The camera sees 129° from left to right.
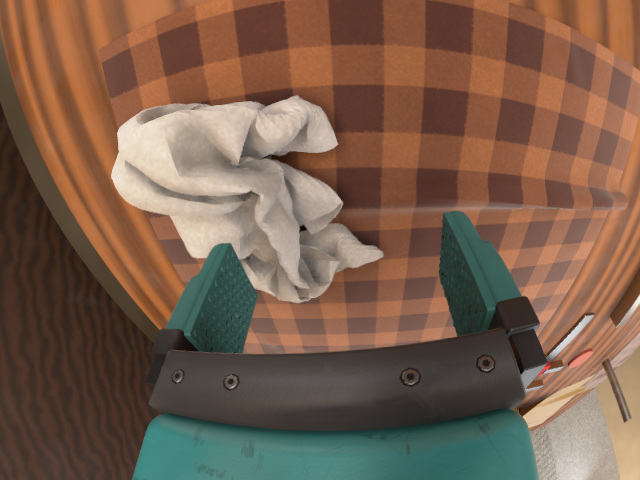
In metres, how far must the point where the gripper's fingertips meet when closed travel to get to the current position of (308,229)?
0.056

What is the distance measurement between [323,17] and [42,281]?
441 millimetres

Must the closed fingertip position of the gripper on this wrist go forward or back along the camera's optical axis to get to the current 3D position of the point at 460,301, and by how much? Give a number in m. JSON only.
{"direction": "back", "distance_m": 0.035}

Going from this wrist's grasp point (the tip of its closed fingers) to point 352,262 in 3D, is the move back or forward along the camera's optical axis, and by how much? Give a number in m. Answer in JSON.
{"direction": "forward", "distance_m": 0.053}

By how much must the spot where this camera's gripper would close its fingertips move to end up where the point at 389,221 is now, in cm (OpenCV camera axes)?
(3.8, -2.2, 5.7)

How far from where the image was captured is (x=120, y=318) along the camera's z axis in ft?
1.291

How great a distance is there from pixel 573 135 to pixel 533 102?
0.046 m

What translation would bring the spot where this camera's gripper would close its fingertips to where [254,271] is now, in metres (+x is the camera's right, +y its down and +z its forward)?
(-0.052, 0.011, 0.051)

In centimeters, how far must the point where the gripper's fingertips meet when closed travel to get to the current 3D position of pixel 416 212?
7.9

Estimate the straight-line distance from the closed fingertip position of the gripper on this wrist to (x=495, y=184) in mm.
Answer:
119

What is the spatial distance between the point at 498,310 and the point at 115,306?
0.519m

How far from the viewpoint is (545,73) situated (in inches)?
4.40

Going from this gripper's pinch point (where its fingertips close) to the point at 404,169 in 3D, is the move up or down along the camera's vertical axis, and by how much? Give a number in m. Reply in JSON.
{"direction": "up", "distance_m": 0.052}

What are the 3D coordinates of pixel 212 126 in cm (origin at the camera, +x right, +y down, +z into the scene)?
(-4.1, -4.4, 9.8)

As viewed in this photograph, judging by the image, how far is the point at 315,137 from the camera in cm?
13.4

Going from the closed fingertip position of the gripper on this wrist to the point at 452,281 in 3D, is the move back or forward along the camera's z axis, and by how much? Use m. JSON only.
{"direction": "back", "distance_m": 0.024}

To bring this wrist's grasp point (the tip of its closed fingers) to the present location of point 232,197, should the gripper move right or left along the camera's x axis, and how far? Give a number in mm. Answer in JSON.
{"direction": "left", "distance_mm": 49}

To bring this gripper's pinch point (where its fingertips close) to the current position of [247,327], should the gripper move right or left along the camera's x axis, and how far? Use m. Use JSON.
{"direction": "left", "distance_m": 0.044}

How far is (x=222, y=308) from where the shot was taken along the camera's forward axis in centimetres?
11.2

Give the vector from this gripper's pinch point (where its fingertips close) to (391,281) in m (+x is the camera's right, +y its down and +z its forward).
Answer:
(0.049, 0.024, 0.092)
